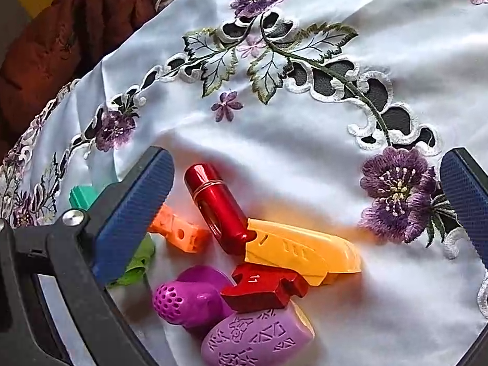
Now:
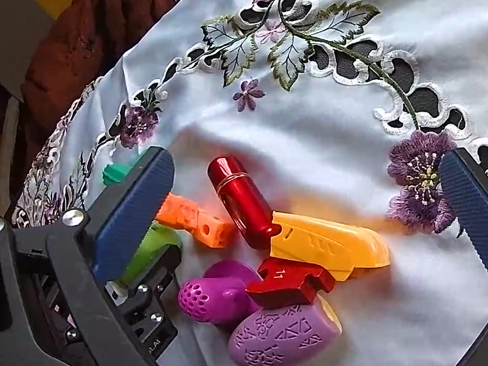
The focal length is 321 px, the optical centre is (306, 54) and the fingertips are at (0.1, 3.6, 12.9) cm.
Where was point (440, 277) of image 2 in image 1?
[410, 284]
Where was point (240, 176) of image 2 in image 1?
[216, 183]
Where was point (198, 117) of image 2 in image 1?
[176, 125]
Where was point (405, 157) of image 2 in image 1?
[377, 171]
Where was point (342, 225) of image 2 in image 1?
[316, 233]
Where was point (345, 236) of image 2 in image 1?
[320, 243]
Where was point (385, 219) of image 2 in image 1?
[357, 228]
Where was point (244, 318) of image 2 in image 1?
[218, 322]
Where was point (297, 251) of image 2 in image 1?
[272, 256]
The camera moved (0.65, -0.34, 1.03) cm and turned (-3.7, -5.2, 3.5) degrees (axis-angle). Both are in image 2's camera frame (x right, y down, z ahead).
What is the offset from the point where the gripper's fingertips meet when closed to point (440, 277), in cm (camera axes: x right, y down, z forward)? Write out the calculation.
Match in image 1: (410, 284)
Lens distortion: significant, but it mostly cancels in the depth
With the camera's turn undone = (410, 284) rotated by (3.7, 5.2, -3.5) degrees = (451, 254)
Disparity in y = 254 − 277 = -23 px
Pixels from centre = 254 − 54 = 200 px
Depth = (focal length × move down − pixels from centre × move ahead) / disparity = (321 × (-0.34) − 200 × 1.03) / (-23) = (-109.14 − 206) / (-23) = -315.14 / (-23) = 13.7 cm
Right of the camera ≈ 7.5 cm
Down from the camera ≈ 12.5 cm
Offset = (right, down, depth) − fingertips = (7.5, 12.5, 13.7) − (0.1, 3.6, 12.9) = (7.4, 8.9, 0.8) cm
Between the fingers? no
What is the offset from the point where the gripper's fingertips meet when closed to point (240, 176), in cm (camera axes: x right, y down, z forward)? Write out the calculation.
Match in image 1: (216, 183)
Lens distortion: too large to triangulate
Depth ≈ 19.8 cm
Right of the camera ≈ -4.4 cm
Down from the camera ≈ 8.0 cm
Offset = (right, down, depth) − fingertips = (-4.4, 8.0, 19.8) − (0.1, 3.6, 12.9) = (-4.5, 4.4, 6.9) cm
Between the fingers? no
